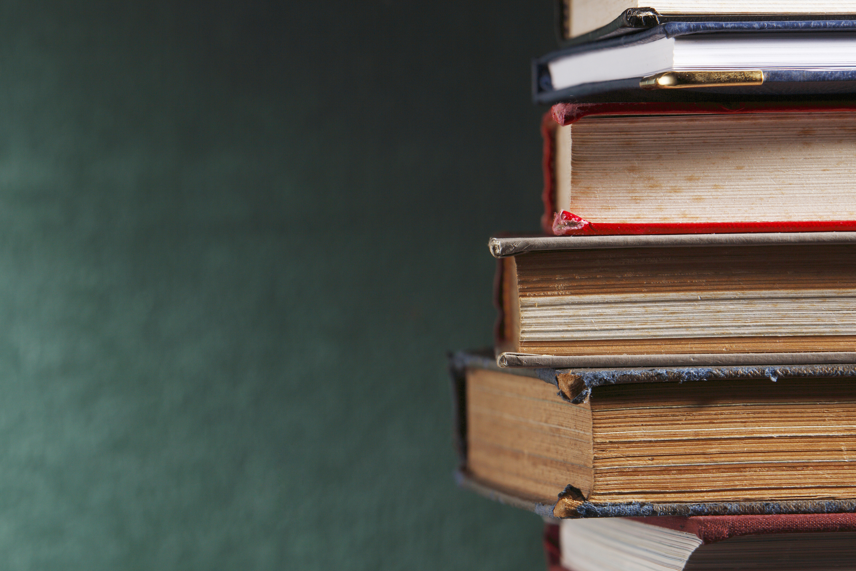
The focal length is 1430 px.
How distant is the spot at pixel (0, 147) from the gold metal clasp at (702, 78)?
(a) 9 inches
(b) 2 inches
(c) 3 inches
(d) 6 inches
(a)
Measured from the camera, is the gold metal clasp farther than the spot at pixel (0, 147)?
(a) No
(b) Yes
(a)
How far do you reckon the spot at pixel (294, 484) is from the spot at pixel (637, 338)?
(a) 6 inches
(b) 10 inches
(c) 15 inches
(a)
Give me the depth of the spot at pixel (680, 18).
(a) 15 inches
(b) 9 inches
(a)
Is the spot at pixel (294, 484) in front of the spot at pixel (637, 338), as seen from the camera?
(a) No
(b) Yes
(a)
